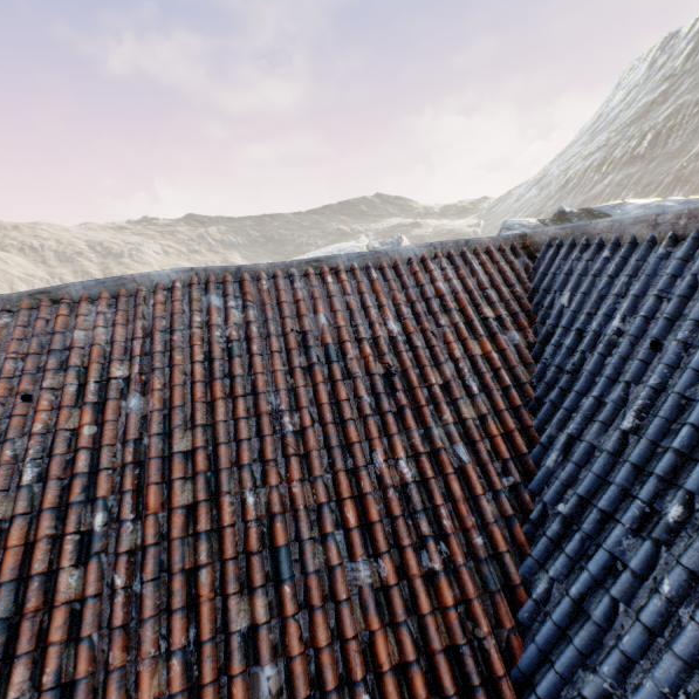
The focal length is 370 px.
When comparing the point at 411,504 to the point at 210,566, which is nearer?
the point at 210,566

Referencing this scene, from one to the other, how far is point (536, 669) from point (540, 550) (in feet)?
2.36

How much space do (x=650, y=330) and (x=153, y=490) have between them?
13.8 ft

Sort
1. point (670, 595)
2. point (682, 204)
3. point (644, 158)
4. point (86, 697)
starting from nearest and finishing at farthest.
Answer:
1. point (670, 595)
2. point (86, 697)
3. point (682, 204)
4. point (644, 158)

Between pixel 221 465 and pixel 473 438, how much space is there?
224 centimetres

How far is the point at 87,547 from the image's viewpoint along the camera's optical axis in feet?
9.16

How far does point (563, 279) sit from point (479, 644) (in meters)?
3.55

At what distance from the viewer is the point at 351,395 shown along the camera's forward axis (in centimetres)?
366

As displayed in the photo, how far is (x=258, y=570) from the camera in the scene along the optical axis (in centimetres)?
275

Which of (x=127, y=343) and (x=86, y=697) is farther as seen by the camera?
(x=127, y=343)

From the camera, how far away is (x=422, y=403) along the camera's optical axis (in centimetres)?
361

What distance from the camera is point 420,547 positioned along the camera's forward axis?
2.96 m

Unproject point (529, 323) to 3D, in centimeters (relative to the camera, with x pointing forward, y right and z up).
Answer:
(433, 209, 30)

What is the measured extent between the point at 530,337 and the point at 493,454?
149cm

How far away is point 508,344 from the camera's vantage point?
13.6 ft

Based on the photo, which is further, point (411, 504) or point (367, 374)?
point (367, 374)

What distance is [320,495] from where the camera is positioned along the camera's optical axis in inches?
121

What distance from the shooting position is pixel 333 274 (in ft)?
14.9

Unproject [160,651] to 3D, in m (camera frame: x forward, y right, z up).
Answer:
(2.50, -1.24, -1.99)

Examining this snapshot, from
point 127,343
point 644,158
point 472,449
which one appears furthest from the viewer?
point 644,158

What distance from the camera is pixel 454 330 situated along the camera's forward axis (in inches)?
165

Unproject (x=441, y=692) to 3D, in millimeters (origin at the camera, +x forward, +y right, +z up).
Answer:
(2473, 606, -2242)

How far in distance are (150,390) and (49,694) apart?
2084mm
